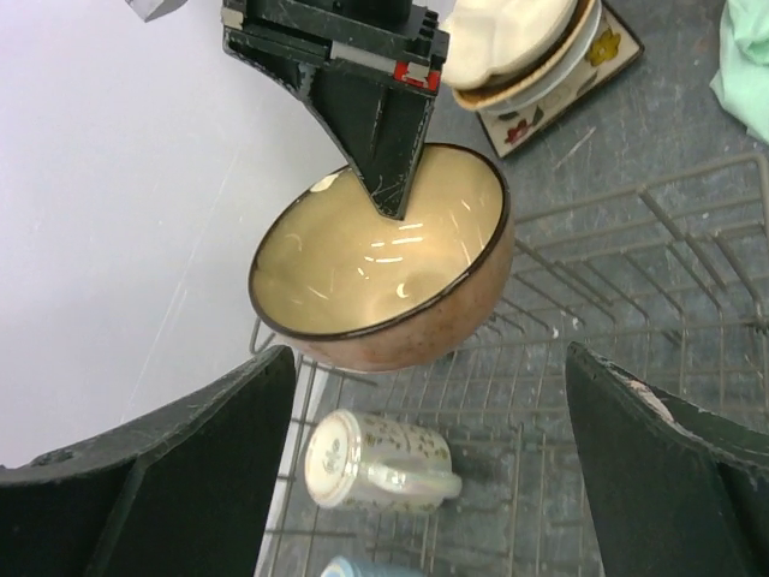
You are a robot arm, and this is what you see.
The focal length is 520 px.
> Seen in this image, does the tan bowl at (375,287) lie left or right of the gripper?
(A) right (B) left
B
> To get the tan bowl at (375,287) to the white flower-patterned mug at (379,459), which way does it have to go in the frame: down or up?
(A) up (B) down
B
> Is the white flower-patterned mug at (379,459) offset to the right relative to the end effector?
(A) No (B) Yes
A
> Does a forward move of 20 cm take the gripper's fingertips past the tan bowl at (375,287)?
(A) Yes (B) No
A
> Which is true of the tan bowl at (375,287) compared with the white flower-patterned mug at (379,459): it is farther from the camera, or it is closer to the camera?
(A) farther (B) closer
B
